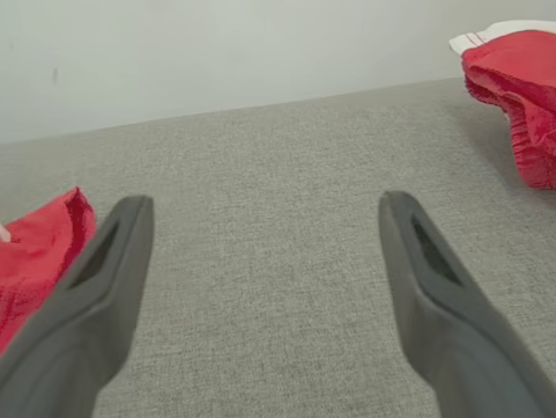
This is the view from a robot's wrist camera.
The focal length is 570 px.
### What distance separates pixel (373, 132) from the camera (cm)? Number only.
37.6

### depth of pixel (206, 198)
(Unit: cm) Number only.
31.8

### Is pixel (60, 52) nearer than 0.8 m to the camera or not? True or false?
True.

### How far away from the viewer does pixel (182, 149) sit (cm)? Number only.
37.8

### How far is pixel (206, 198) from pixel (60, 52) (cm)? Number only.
33.2

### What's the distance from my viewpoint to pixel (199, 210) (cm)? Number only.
30.8

